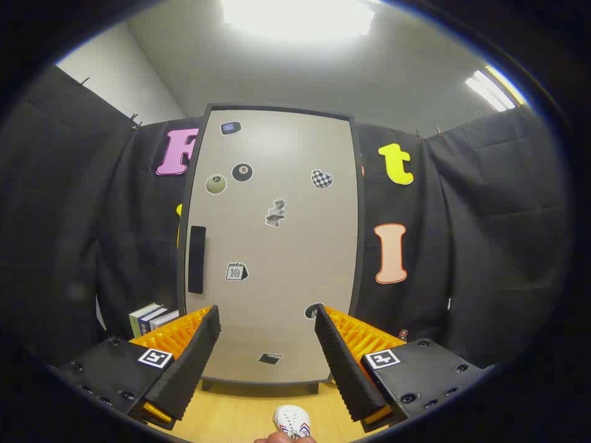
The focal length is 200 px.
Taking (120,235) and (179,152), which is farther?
(179,152)

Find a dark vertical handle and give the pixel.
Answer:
[197, 258]

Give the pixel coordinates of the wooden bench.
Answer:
[237, 412]

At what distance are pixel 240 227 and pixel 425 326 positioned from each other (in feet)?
3.306

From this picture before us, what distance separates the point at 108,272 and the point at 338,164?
3.586ft

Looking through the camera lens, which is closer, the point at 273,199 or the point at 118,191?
the point at 273,199

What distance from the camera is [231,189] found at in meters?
0.379

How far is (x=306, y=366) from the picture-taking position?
0.362m

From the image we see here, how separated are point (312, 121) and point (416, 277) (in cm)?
91.8

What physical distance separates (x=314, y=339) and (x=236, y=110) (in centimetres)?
63.9

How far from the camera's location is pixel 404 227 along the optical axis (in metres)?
0.967

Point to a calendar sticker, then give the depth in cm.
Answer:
[236,271], 36.1 cm

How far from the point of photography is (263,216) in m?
0.380

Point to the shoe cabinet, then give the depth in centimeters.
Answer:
(271, 246), 37.5 centimeters

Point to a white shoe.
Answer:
[292,420]

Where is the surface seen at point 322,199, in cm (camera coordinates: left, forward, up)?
(-5.4, 39.7, 5.0)

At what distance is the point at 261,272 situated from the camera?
367 millimetres

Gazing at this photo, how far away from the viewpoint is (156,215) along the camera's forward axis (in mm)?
748

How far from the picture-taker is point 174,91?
106.3 centimetres

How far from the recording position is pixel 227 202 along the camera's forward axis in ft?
1.230

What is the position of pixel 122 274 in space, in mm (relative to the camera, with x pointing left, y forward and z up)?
(795, 651, -279)

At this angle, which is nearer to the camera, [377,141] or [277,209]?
[277,209]
